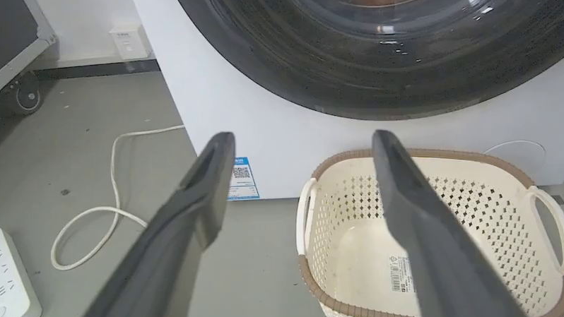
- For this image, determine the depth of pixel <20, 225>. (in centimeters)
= 76.0
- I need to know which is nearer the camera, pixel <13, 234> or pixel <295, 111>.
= pixel <295, 111>
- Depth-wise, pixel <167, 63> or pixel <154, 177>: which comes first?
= pixel <167, 63>
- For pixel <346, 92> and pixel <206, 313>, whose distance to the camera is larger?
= pixel <206, 313>
